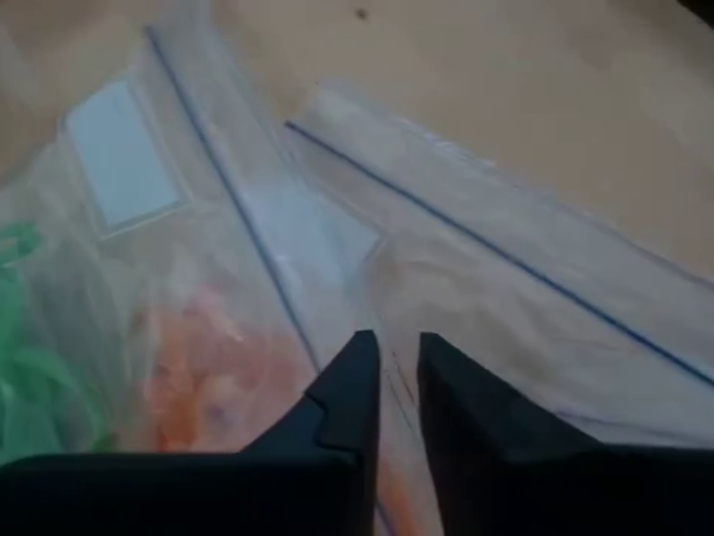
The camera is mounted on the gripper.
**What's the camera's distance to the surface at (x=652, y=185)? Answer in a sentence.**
The camera is separated from the surface at (x=652, y=185) by 15.9 cm.

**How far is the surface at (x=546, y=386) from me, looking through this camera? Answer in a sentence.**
The surface at (x=546, y=386) has a depth from the camera of 14.5 cm.

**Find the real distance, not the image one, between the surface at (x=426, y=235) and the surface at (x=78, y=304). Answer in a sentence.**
The distance of the surface at (x=426, y=235) from the surface at (x=78, y=304) is about 12.2 cm.

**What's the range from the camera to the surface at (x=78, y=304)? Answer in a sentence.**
Judging by eye, the surface at (x=78, y=304) is 16.5 cm from the camera.

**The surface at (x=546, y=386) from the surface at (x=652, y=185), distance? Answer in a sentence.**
The straight-line distance between the surface at (x=546, y=386) and the surface at (x=652, y=185) is 7.5 cm.

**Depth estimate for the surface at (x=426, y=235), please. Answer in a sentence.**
The photo places the surface at (x=426, y=235) at a depth of 15.8 cm.

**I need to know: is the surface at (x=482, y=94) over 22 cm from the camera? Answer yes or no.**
No.

